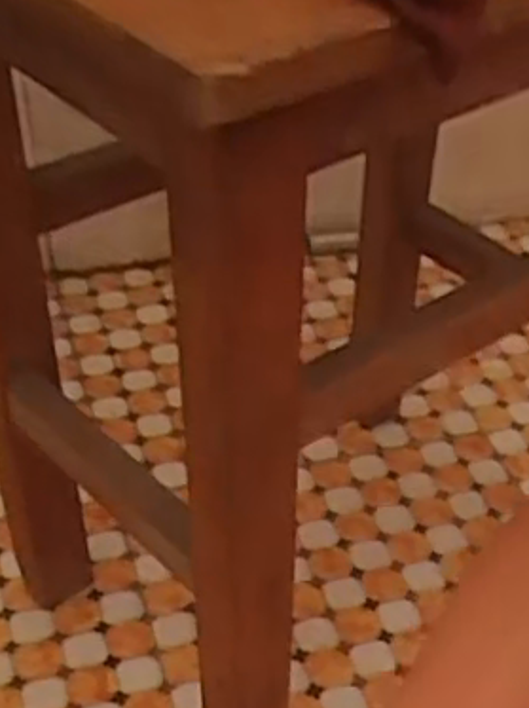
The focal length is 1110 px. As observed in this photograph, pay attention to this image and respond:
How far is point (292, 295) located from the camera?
40.3cm

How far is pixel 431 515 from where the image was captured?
2.683 feet

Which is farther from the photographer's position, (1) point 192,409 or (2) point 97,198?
(2) point 97,198

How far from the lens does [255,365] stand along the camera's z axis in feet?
1.371

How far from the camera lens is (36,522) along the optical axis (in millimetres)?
724

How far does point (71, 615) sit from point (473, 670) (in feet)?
1.674

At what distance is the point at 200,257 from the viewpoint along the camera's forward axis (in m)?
0.384

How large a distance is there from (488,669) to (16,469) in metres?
0.488

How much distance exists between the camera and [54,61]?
0.416 m

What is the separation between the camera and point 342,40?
0.358 meters

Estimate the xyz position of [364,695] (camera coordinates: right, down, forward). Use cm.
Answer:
(6.4, 21.8, 68.8)

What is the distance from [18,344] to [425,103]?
0.297 metres

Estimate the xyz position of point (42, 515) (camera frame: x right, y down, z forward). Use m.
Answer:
(-0.143, 0.105, 0.723)

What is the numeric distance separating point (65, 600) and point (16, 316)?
22.4 cm

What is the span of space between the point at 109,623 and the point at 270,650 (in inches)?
8.70

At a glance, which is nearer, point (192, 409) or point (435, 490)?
point (192, 409)

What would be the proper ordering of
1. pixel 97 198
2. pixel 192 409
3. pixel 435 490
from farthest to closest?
pixel 435 490
pixel 97 198
pixel 192 409

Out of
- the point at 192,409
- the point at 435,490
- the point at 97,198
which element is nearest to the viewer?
the point at 192,409

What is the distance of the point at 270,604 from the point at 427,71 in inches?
10.19

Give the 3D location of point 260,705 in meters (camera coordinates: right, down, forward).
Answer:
(-0.003, 0.184, 0.567)

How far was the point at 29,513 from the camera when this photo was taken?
720 millimetres

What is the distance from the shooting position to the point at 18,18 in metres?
0.405
